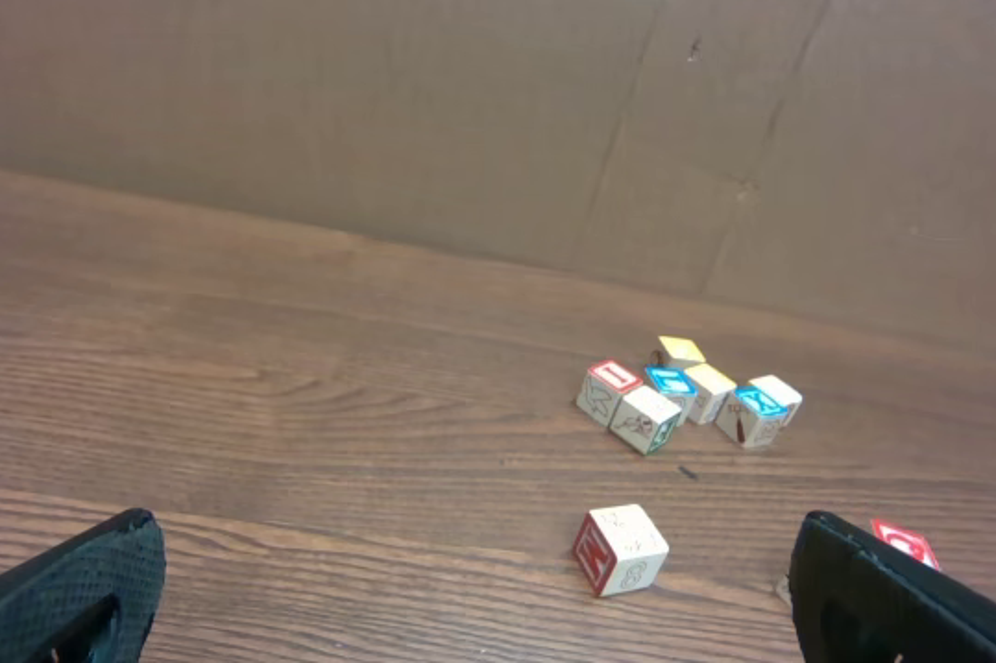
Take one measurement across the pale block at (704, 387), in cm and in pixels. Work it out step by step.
Physical span ~ 3.7 cm
Endpoints: (689, 412), (716, 370)
Span in the image = sqrt((716 - 689)**2 + (412 - 370)**2) = 50 px
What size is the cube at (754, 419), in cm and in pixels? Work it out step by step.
Physical span ~ 4.2 cm
Endpoints: (727, 402), (777, 434)
Span in the image = sqrt((777 - 727)**2 + (434 - 402)**2) = 59 px
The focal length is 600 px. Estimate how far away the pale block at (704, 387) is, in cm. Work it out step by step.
Distance from the camera = focal length * physical span / span in the image = 600 * 3.7 / 50 = 44.4 cm
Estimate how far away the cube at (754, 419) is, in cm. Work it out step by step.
Distance from the camera = focal length * physical span / span in the image = 600 * 4.2 / 59 = 42.7 cm
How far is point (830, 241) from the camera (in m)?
0.622
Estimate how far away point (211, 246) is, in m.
0.515
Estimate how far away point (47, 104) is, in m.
0.556
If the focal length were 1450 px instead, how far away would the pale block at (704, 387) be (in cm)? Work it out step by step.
Distance from the camera = focal length * physical span / span in the image = 1450 * 3.7 / 50 = 107.3 cm
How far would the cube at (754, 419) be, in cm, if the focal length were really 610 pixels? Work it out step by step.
Distance from the camera = focal length * physical span / span in the image = 610 * 4.2 / 59 = 43.4 cm
